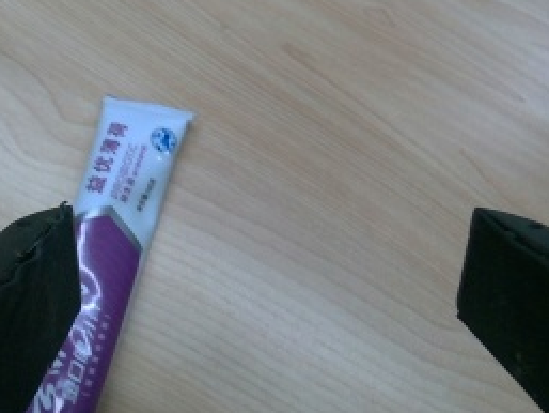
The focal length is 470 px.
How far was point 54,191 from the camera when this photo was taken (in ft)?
0.68

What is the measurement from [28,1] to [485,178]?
269 millimetres

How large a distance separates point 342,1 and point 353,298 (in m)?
0.18

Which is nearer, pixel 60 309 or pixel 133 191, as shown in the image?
pixel 60 309

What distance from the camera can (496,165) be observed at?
0.28m

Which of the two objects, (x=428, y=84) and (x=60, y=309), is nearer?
(x=60, y=309)

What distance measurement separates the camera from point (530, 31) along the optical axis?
1.046 feet

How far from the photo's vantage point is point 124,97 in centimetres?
23.1

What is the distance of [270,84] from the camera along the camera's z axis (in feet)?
0.84

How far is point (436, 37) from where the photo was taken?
0.973ft

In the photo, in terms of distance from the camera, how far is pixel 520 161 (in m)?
0.28

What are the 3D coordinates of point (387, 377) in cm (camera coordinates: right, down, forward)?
(5.2, 8.0, 22.4)

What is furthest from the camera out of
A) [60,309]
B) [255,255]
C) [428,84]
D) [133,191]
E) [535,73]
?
[535,73]

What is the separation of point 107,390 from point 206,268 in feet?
0.22

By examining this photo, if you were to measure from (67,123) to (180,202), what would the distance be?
69 mm

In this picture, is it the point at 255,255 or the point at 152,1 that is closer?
the point at 255,255

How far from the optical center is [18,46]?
22.4cm

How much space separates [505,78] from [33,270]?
0.30m

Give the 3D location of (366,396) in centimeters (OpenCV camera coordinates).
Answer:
(4.1, 8.7, 21.8)

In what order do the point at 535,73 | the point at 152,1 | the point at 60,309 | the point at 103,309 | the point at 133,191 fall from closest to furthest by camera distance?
the point at 60,309 → the point at 103,309 → the point at 133,191 → the point at 152,1 → the point at 535,73

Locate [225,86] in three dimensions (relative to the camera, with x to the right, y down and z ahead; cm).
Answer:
(-2.7, -6.5, 24.8)

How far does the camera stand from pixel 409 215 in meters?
0.25

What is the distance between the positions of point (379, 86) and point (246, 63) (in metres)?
0.08
